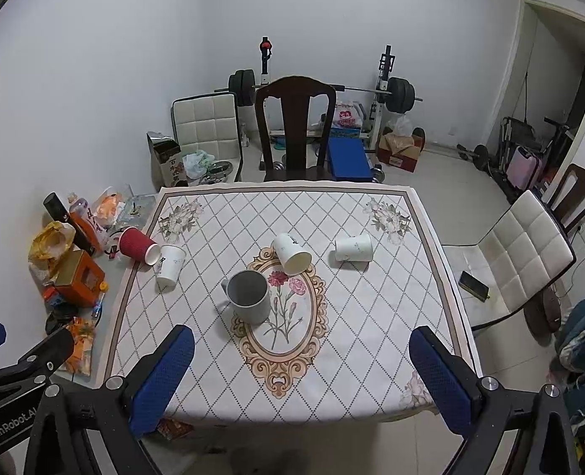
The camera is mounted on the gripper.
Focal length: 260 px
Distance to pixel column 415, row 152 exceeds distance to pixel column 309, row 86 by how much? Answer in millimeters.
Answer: 860
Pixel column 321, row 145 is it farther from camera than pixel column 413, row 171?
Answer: No
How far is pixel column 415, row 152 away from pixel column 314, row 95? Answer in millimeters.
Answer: 1280
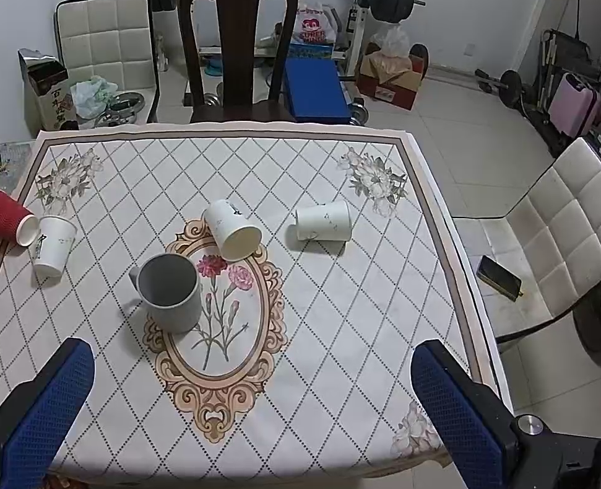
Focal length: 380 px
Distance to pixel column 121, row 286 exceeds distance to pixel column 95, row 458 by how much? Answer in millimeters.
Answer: 159
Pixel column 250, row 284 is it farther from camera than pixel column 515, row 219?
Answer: No
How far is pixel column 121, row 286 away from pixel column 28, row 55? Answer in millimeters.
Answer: 998
